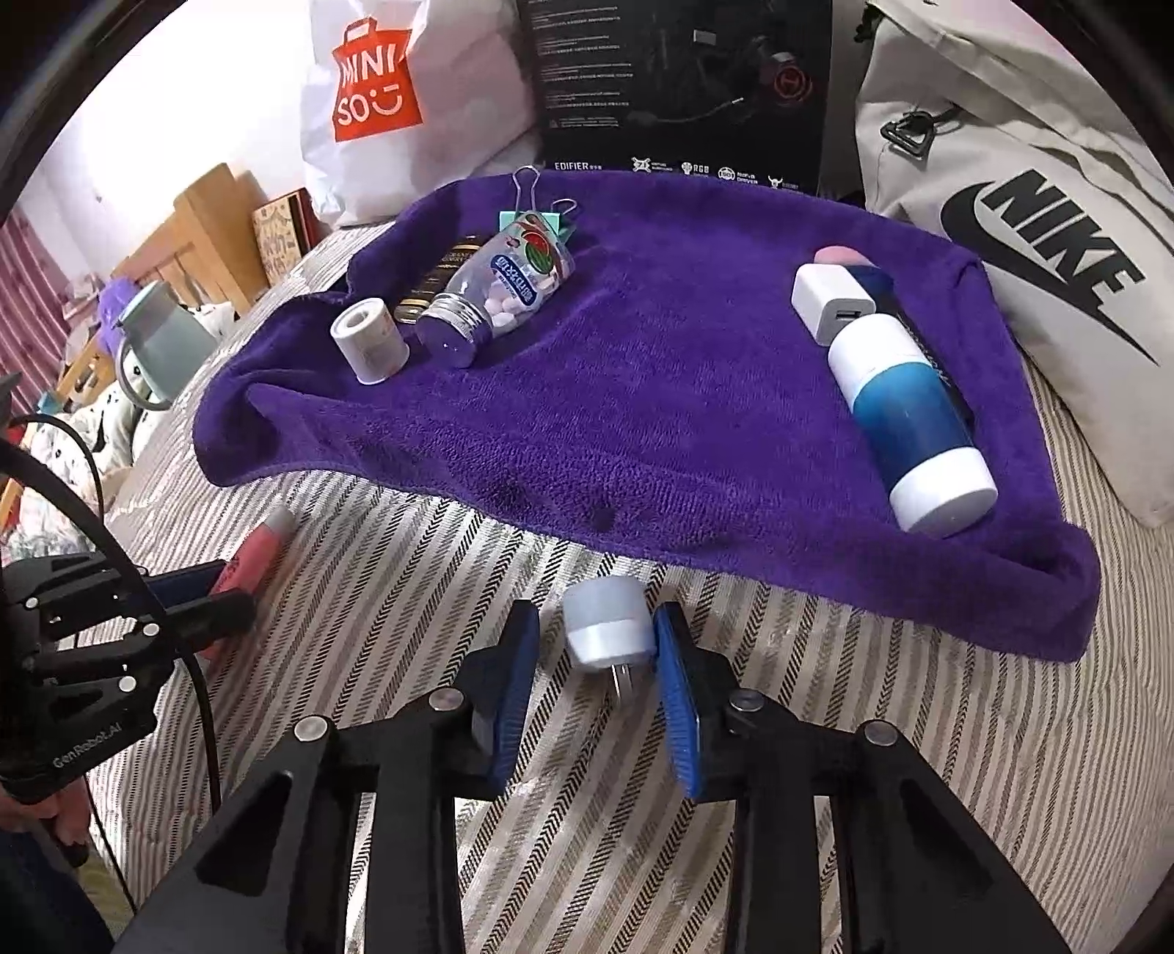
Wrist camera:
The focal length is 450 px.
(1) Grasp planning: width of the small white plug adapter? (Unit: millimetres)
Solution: 22 mm
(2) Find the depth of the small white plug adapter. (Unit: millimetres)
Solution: 108 mm
